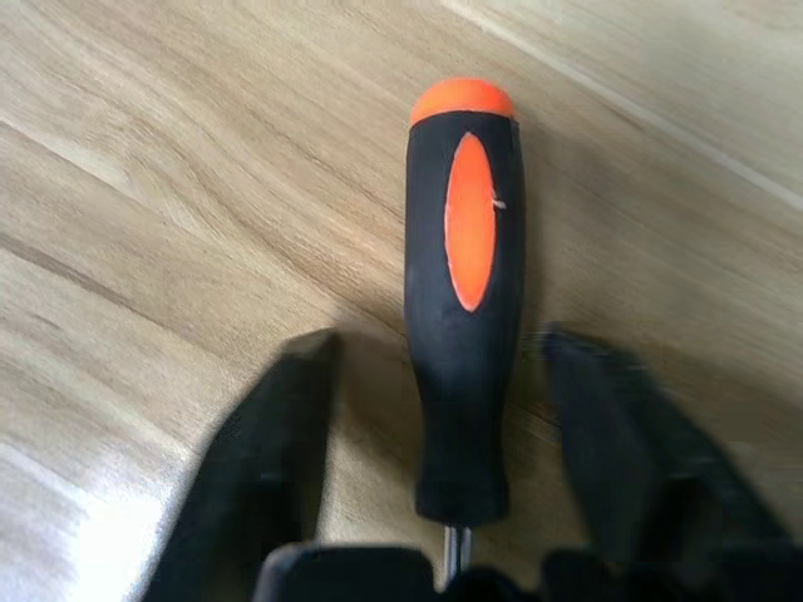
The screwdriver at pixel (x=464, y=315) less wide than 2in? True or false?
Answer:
true
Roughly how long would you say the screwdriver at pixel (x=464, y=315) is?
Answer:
3.4in
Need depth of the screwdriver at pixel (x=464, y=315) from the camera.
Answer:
3.6in
